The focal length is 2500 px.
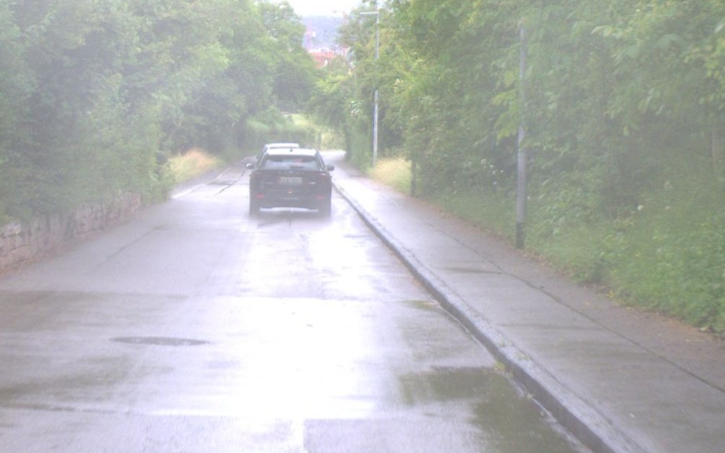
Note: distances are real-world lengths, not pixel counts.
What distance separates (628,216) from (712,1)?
28.1ft

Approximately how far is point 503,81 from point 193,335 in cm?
2095

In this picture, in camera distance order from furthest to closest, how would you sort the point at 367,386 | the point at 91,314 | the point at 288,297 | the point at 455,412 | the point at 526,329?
the point at 288,297 → the point at 91,314 → the point at 526,329 → the point at 367,386 → the point at 455,412

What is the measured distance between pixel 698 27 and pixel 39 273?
11064mm

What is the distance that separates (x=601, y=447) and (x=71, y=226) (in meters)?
22.2

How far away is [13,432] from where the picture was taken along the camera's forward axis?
13.2 meters

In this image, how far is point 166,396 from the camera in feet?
49.8

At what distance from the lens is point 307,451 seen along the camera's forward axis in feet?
42.5

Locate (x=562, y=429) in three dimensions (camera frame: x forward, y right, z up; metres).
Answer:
(14.24, 1.13, -1.15)

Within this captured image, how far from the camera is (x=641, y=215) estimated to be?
90.5ft

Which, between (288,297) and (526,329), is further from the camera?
(288,297)

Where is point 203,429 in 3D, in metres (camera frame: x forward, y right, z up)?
(13.72, -0.87, -1.11)

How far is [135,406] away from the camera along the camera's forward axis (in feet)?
48.3

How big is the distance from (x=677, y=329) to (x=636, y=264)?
5.70 metres

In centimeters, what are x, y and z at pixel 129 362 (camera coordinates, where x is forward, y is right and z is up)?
(1700, -158, -91)

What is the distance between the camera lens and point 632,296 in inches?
902

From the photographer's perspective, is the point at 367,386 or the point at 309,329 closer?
the point at 367,386

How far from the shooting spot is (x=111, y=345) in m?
18.4

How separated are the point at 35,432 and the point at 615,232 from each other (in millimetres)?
13488

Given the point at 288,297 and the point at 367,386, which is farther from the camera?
the point at 288,297

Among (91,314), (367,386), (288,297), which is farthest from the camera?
(288,297)

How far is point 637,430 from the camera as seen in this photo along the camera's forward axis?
513 inches

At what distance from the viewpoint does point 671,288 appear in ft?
72.3
